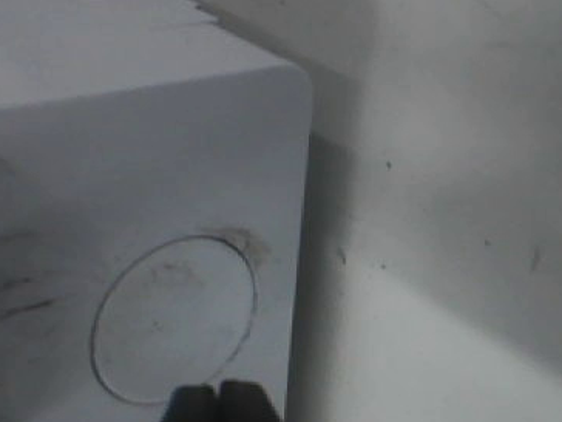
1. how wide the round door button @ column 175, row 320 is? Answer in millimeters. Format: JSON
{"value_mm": 36}
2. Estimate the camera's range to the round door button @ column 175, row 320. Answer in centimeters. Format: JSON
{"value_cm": 15}
